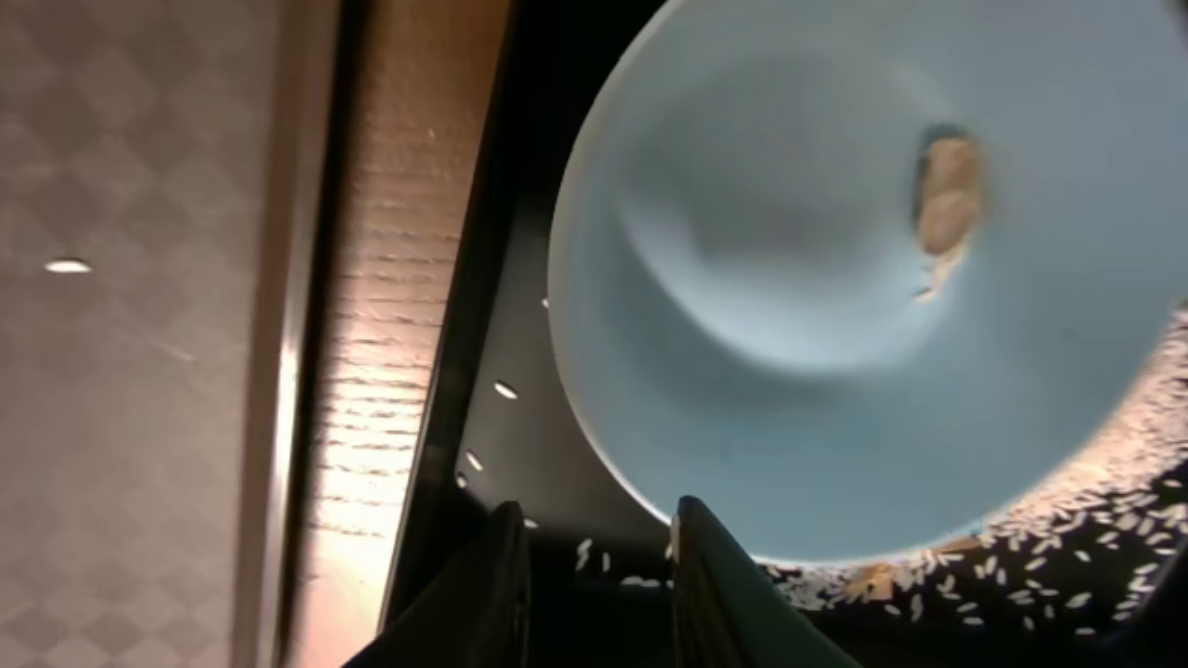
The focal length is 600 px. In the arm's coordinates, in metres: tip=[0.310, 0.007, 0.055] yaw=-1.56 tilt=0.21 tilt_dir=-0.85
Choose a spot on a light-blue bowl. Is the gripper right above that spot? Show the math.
Light-blue bowl: at (856, 411)
Spot straight below the gripper: (549, 397)
Offset right in the image ≈ 0.077 m
Offset up in the image ≈ -0.003 m
Image right, in the arm's axes = (cos(yaw), sin(yaw)) = (cos(-1.56), sin(-1.56)) = (0.011, -1.000)
Image up, in the arm's axes = (-sin(yaw), cos(yaw)) = (1.000, 0.011)
Move = offset right · image right + offset up · image up = 0.077 · (0.011, -1.000) + (-0.003) · (1.000, 0.011) = (-0.002, -0.077) m
New position = tip + move = (0.310, 0.007) + (-0.002, -0.077) = (0.308, -0.070) m
Length of the move = √((-0.002)² + (-0.077)²) = 0.077 m
Lined up (within 0.02 m)? 0.077 ≥ 0.02, so no
